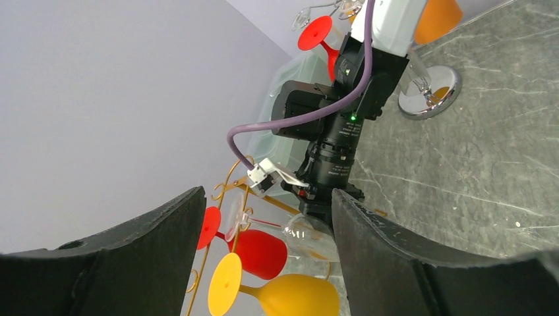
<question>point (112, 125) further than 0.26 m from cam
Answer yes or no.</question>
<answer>yes</answer>
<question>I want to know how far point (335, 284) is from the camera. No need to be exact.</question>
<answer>Maybe 0.63 m.</answer>
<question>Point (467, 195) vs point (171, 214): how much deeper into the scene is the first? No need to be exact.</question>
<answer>Estimated 0.41 m.</answer>
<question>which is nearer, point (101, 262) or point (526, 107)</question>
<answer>Should be point (101, 262).</answer>
